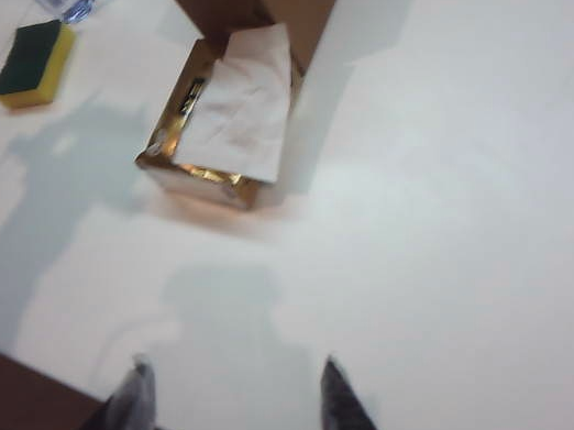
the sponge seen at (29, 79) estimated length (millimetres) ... 115
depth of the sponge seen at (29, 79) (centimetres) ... 58.9
